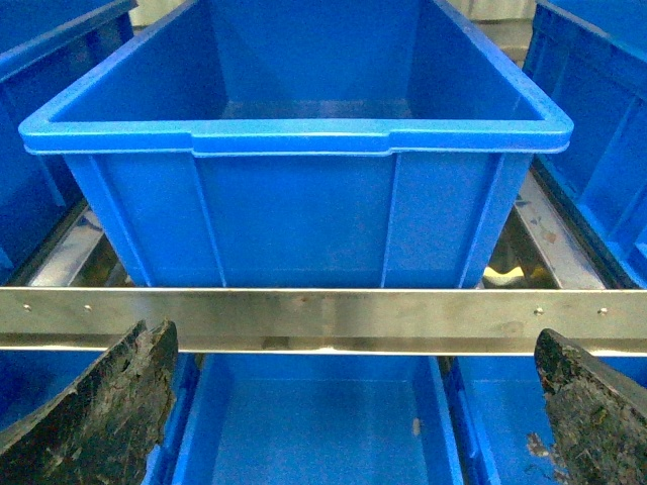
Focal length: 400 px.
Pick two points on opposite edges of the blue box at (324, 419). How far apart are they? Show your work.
Physical size ≈ 41.7 cm
Edge pixels: (189, 419), (449, 419)
Size in pixels = 449 − 189 = 260 px
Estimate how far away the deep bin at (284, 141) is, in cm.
25.1
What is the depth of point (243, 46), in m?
0.645
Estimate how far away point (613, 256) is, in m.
0.384
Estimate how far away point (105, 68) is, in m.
0.340
